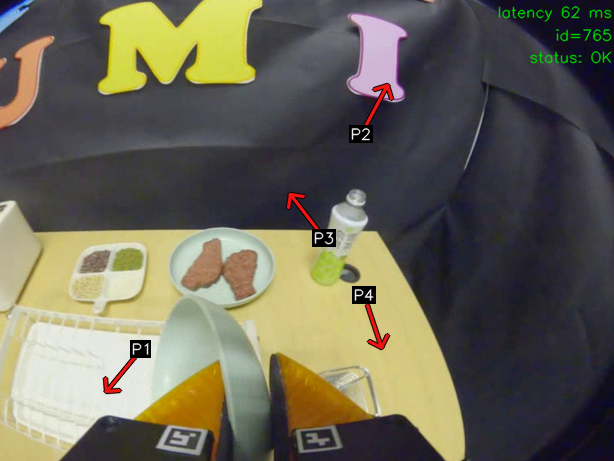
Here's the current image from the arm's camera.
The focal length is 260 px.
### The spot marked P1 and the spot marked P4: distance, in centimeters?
45.9 cm

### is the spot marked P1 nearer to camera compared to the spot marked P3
yes

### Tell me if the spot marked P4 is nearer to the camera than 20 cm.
no

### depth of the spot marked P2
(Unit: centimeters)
54.9 cm

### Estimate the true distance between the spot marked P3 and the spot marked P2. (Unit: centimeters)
44.5 cm

